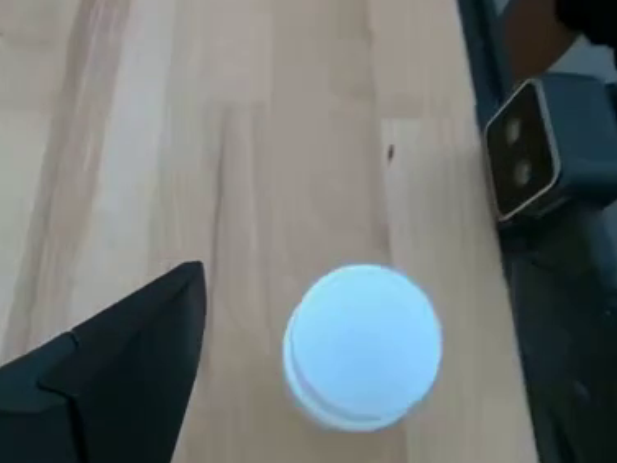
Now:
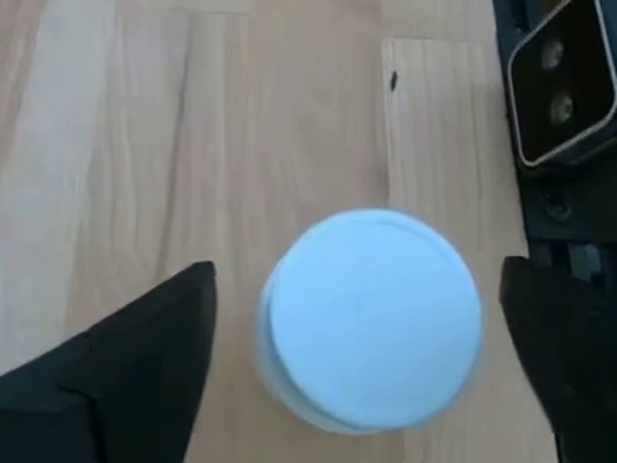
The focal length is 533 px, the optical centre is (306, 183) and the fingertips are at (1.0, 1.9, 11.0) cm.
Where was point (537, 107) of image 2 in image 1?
[505, 172]
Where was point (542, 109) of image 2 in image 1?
[508, 174]
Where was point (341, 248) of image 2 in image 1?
[338, 293]
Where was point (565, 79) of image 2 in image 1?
[523, 150]
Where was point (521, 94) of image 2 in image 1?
[494, 160]
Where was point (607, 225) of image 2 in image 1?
[566, 265]
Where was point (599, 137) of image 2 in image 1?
[549, 197]
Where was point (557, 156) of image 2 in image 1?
[522, 212]
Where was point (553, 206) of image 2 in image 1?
[528, 250]
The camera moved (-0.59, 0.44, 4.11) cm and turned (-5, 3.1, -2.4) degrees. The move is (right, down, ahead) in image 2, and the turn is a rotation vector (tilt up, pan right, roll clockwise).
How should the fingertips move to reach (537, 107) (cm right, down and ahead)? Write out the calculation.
Same point in image 1: (505, 172)
Lens distortion: small
Corrected for the turn = (505, 172) rotated by (5, -3.1, 2.4) degrees = (475, 134)
Parallax in x = 475 - 537 = -62 px
Pixels from centre = 475 - 306 = 169 px
Depth = (focal length × move right - pixels from centre × move ahead) / parallax = (533 × (-0.59) - 169 × 4.11) / (-62) = (-314.47 - 694.59) / (-62) = -1009.06 / (-62) = 16.3 cm
Right of the camera = (x - centre x) × depth / focal length = (537 - 306) × 16.3 / 533 = 7.1 cm
Down from the camera = (y - centre y) × depth / focal length = (107 - 183) × 16.3 / 533 = -2.3 cm
Offset = (right, down, depth) - fingertips = (7.1, -2.3, 16.3) - (1.0, 1.9, 11.0) = (6.1, -4.2, 5.3) cm
If I closed now, would that point be between the fingertips? no
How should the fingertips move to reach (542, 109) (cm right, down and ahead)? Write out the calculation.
Same point in image 1: (508, 174)
Lens distortion: small
Corrected for the turn = (508, 174) rotated by (5, -3.1, 2.4) degrees = (478, 136)
Parallax in x = 478 - 542 = -64 px
Pixels from centre = 478 - 306 = 172 px
Depth = (focal length × move right - pixels from centre × move ahead) / parallax = (533 × (-0.59) - 172 × 4.11) / (-64) = (-314.47 - 706.92) / (-64) = -1021.39 / (-64) = 16.0 cm
Right of the camera = (x - centre x) × depth / focal length = (542 - 306) × 16.0 / 533 = 7.1 cm
Down from the camera = (y - centre y) × depth / focal length = (109 - 183) × 16.0 / 533 = -2.2 cm
Offset = (right, down, depth) - fingertips = (7.1, -2.2, 16.0) - (1.0, 1.9, 11.0) = (6.1, -4.1, 5.0) cm
If I closed now, would that point be between the fingertips? no
